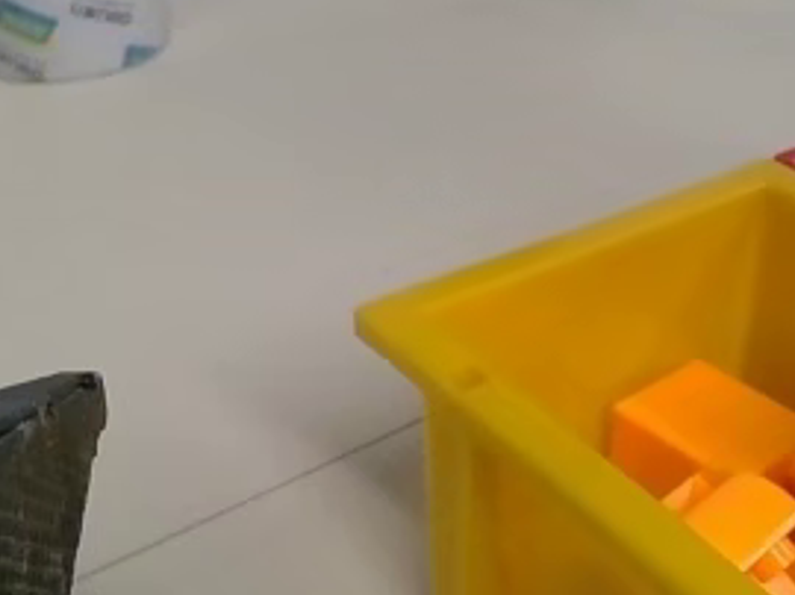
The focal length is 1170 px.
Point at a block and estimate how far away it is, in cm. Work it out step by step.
Position in the image: (693, 422)
Edge pixels: (608, 444), (781, 406)
Apparent size = √((781 - 608)² + (444 - 406)²) = 177 px
Actual size ≈ 4.1 cm
Distance from the camera = focal length · actual size / apparent size = 1170 · 4.1 / 177 = 27.1 cm
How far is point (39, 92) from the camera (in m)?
0.53
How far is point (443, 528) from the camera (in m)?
0.24
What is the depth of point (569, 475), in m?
0.20
